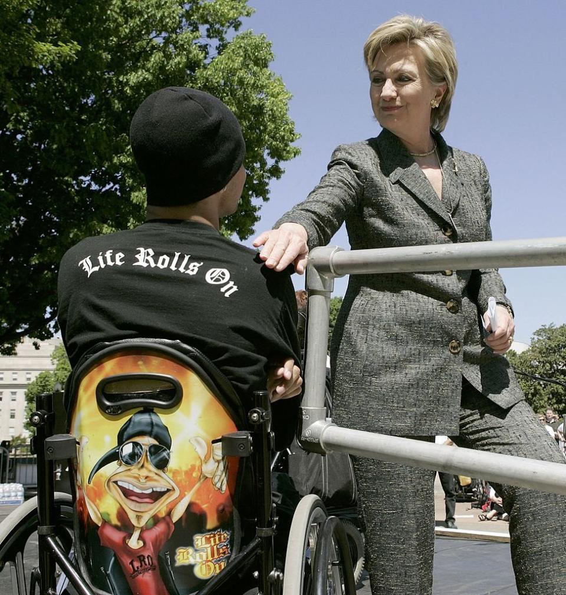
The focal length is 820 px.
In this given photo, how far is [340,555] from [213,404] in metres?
0.59

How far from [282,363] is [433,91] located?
3.26 ft

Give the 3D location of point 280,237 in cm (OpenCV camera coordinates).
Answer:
(-1, -14, 189)

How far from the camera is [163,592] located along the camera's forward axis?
164 centimetres

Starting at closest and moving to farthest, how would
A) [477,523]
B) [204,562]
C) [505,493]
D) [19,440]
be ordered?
[204,562] < [505,493] < [477,523] < [19,440]

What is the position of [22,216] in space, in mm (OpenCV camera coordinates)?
(-4859, -1513, 15258)

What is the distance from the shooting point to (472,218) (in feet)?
7.57

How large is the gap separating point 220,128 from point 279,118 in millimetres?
16027

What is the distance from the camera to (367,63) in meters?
2.41

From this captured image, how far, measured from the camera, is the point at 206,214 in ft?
6.49

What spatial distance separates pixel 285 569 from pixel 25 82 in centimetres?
1411

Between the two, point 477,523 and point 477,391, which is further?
point 477,523

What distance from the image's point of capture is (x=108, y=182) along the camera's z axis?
15.6m

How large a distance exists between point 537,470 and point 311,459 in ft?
7.62

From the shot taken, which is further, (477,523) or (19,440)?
(19,440)

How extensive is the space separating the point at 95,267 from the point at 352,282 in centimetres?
76

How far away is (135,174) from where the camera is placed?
49.7 ft

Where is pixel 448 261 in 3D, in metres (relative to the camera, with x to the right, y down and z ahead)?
(0.35, -0.08, 1.74)

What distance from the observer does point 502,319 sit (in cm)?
214

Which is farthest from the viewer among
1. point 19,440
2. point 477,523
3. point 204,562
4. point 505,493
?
point 19,440

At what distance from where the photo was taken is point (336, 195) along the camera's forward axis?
2.15 m

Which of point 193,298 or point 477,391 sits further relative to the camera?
point 477,391

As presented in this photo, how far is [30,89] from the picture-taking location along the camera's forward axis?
14375 millimetres
